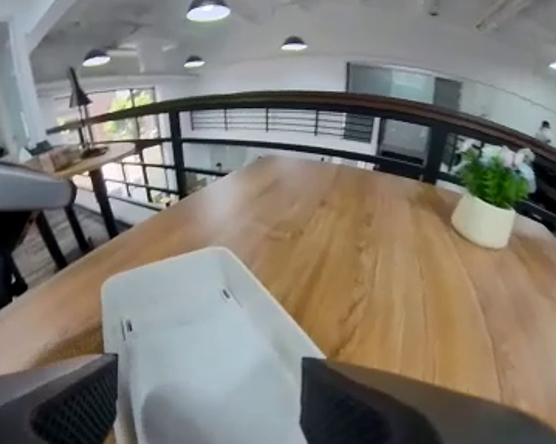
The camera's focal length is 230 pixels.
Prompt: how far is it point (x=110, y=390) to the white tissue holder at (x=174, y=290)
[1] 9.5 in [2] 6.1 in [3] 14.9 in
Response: [2]

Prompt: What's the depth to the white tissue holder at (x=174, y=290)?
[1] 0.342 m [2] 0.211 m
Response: [2]

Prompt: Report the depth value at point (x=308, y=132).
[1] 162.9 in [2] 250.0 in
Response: [2]

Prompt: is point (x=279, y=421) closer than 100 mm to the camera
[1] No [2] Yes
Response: [1]

